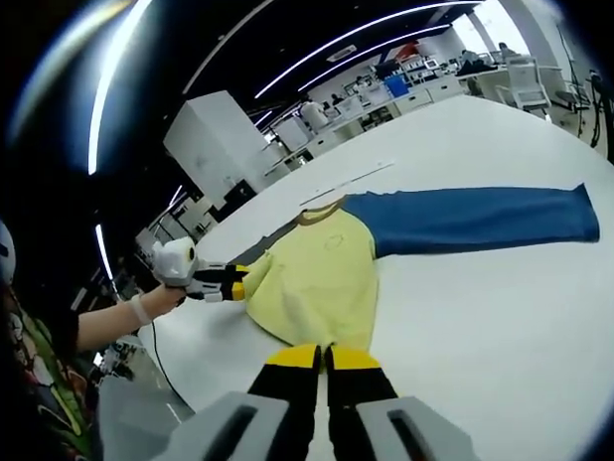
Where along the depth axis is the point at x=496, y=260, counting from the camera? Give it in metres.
approx. 0.13 meters

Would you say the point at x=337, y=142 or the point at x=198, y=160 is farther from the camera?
the point at x=198, y=160

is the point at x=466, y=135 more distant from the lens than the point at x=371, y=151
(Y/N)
N

